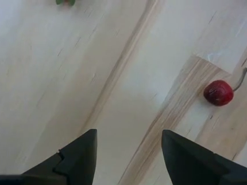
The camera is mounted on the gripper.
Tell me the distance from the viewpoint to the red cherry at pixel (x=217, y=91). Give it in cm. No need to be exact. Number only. 16
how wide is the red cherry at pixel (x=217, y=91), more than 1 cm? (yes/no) Yes
